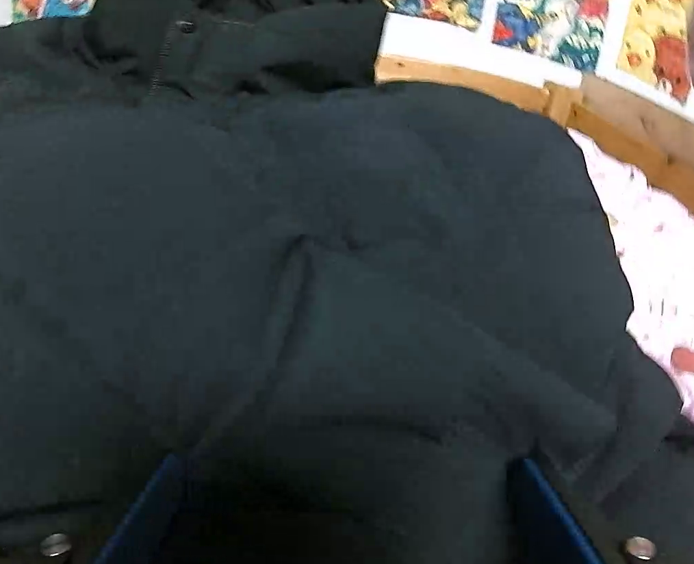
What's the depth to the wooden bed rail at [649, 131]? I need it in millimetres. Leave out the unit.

514

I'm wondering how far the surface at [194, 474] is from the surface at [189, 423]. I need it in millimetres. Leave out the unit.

14

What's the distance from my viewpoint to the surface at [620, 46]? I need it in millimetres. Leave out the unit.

696

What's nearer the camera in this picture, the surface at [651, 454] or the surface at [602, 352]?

surface at [651, 454]

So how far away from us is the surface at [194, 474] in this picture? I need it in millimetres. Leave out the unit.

95

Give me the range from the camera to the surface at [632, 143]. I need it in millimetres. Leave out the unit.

543

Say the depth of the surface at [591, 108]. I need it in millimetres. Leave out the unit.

670

